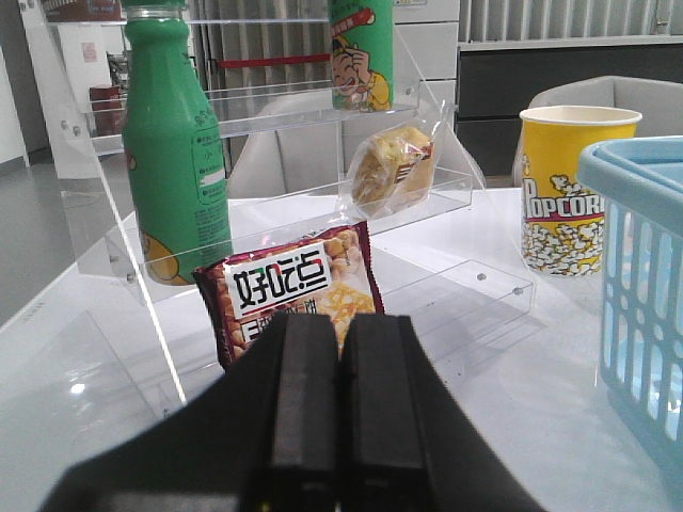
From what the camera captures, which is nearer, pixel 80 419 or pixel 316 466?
pixel 316 466

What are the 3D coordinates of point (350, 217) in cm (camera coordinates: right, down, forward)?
(0.7, -1.3, 45.3)

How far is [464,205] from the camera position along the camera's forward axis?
54.6 cm

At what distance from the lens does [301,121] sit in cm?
49.9

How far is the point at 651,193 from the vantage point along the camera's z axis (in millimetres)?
279

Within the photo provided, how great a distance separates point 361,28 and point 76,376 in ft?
1.342

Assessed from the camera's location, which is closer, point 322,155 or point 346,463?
point 346,463

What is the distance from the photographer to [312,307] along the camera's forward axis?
381 mm

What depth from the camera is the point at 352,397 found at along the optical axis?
8.4 centimetres

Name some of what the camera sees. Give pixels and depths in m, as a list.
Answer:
- bread (394, 168): 0.468 m
- maroon-edged cracker packet (292, 288): 0.373 m
- green bottle (176, 150): 0.351 m
- popcorn cup (565, 188): 0.562 m

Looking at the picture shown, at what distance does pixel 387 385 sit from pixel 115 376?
0.431 m

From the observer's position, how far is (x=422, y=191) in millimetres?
504

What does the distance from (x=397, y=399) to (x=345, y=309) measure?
318 mm

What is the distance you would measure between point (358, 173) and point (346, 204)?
33mm

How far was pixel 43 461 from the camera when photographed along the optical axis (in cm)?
36.3

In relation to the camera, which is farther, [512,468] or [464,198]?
[464,198]

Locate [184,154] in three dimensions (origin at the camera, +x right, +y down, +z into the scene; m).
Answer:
(-0.107, -0.053, 0.353)

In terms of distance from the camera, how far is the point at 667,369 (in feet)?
1.038
